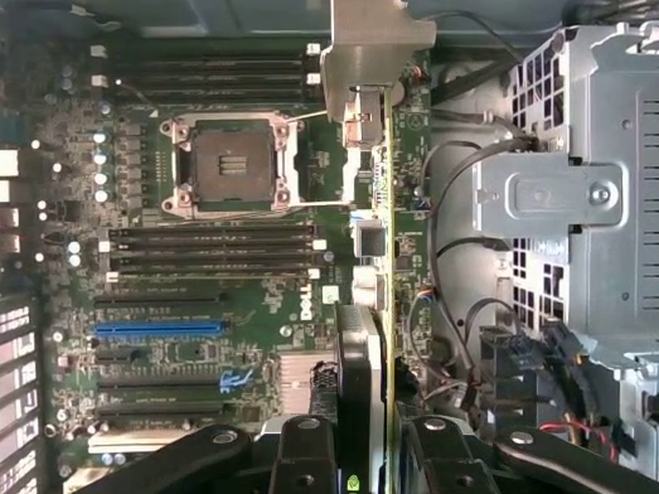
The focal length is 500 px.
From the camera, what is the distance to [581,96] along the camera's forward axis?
280 mm

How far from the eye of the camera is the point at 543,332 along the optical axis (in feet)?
0.96

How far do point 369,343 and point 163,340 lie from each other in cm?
26.8

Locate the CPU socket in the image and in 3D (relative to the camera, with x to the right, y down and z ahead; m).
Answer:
(229, 166), at (-0.071, -0.057, 0.355)

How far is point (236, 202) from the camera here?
0.36 meters

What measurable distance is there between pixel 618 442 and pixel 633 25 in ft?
0.74

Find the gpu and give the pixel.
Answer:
(368, 371)

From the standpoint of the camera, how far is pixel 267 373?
0.36 meters

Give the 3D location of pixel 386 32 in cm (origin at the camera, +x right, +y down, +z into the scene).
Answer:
(1.4, -5.5, 12.5)

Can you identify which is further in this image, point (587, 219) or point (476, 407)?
point (476, 407)

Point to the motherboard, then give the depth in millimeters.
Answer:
[190, 257], 357 millimeters

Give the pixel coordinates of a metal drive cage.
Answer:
(606, 194)

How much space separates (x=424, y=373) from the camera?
36.6 centimetres

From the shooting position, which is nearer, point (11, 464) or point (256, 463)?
point (256, 463)

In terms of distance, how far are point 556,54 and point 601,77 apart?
1.22 inches

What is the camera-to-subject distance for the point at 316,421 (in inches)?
4.27

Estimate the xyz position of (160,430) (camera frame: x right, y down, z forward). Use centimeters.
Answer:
(-12.4, 13.4, 36.7)

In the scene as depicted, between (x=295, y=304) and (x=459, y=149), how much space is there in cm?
16.8

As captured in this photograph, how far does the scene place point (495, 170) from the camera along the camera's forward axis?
11.00 inches

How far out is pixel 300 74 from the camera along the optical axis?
0.35 meters

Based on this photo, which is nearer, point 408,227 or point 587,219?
point 587,219
